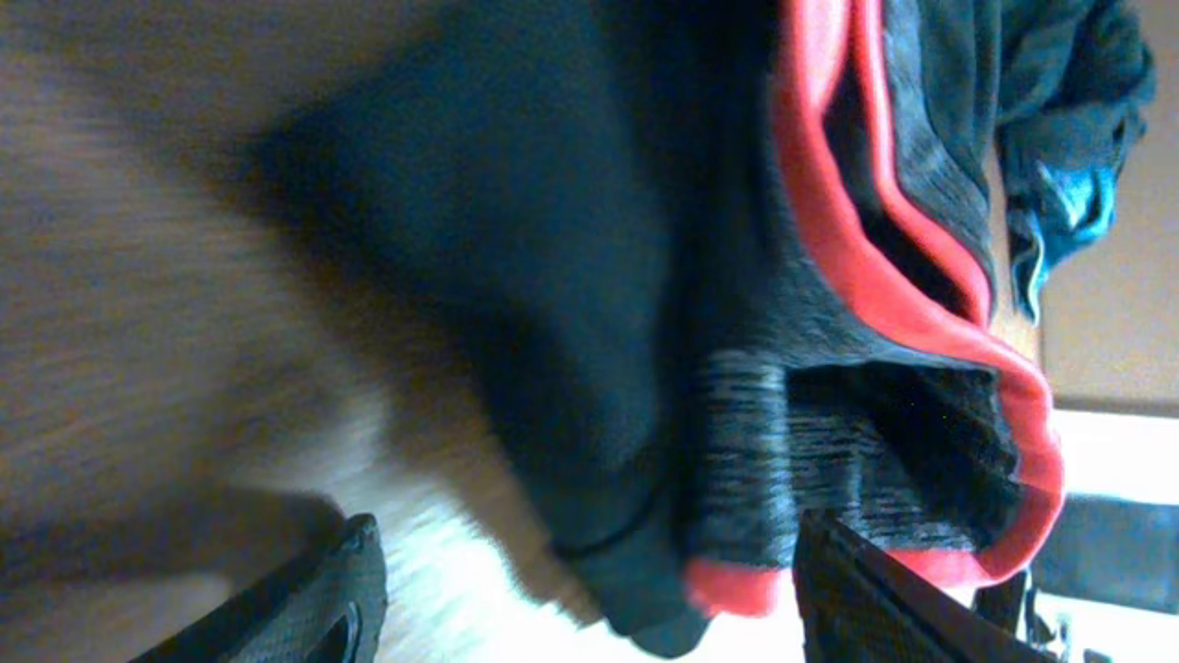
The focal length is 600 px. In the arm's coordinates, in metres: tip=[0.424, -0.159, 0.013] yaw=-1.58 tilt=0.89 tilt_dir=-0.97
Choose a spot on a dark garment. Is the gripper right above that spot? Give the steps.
Dark garment: pixel (542, 175)
Where the gripper would land: (481, 507)
Error right in the image ≈ -0.006 m (measured in the arm's xy plane; from this camera angle, the point appears right of the landing spot)
Error up in the image ≈ 0.059 m
Image right, in the arm's axes = (cos(yaw), sin(yaw)) = (cos(-1.58), sin(-1.58)) = (-0.009, -1.000)
Image up, in the arm's axes = (-sin(yaw), cos(yaw)) = (1.000, -0.009)
Move = error right × image right + error up × image up = -0.006 × (-0.009, -1.000) + 0.059 × (1.000, -0.009) = (0.059, 0.005) m
Goal = tip + move = (0.424, -0.159) + (0.059, 0.005) = (0.483, -0.154) m
Distance to move = √(0.059² + 0.005²) = 0.059 m
Lined up (within 0.02 m)? 0.059 ≥ 0.02, so no
